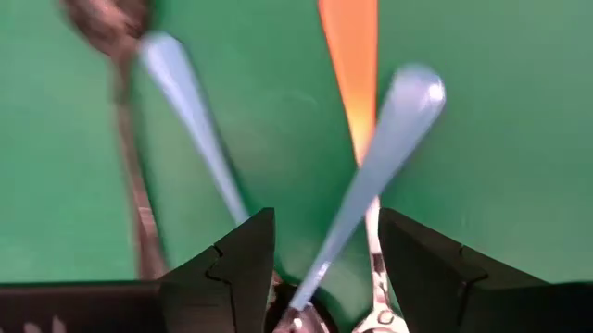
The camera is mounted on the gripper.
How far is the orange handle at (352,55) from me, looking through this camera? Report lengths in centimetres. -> 12.0
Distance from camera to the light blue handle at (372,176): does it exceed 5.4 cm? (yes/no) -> Yes
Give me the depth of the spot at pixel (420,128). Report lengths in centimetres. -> 12.0
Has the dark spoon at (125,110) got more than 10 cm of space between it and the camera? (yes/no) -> Yes
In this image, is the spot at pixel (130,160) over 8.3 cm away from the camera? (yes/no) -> Yes
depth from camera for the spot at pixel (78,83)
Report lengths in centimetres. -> 13.6
